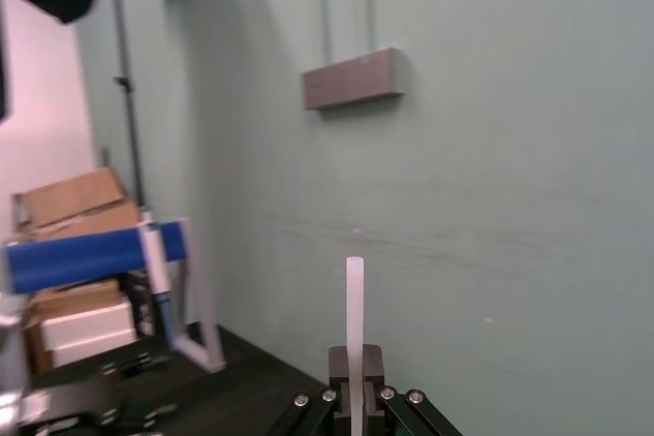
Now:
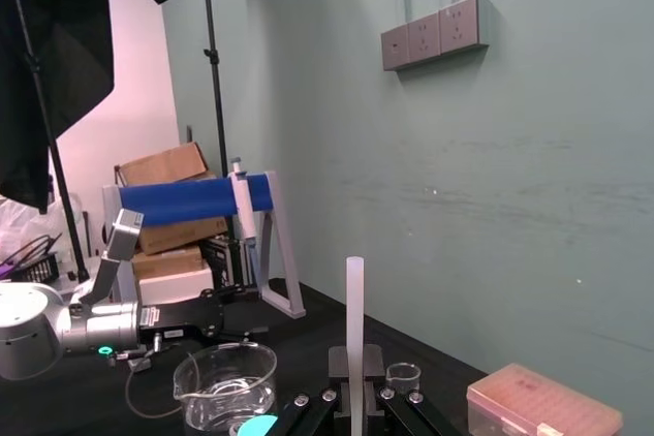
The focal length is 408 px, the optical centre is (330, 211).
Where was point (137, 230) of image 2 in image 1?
[14, 319]
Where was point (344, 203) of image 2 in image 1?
[269, 237]
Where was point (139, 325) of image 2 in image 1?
[19, 421]
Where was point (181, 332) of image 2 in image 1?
[71, 421]
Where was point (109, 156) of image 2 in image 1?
[5, 182]
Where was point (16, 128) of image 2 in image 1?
out of view
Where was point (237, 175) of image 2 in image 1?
[147, 225]
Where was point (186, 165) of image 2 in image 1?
[99, 193]
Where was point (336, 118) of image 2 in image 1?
[259, 152]
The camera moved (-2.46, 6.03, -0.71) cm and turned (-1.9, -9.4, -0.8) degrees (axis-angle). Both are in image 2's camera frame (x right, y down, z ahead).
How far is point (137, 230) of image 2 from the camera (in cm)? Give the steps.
Same point in image 1: (14, 319)
Lens distortion: small
Corrected for the turn = (14, 319) rotated by (1.9, 9.4, 0.8) degrees = (110, 291)
Shift in y = 291 - 230 = 61 px
Pixels from centre = 291 - 211 = 80 px
Depth = (focal length × move down - pixels from centre × move ahead) / shift = (408 × 6.03 - 80 × (-0.71)) / 61 = (2460.24 - (-56.8)) / 61 = 2517.04 / 61 = 41.3 cm
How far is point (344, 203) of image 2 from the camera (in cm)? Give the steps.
Same point in image 1: (269, 237)
Lens distortion: small
Corrected for the turn = (269, 237) rotated by (1.9, 9.4, 0.8) degrees = (336, 223)
Shift in y = 223 - 203 = 20 px
Pixels from centre = 223 - 211 = 12 px
Depth = (focal length × move down - pixels from centre × move ahead) / shift = (408 × 6.03 - 12 × (-0.71)) / 20 = (2460.24 - (-8.52)) / 20 = 2468.76 / 20 = 123.4 cm
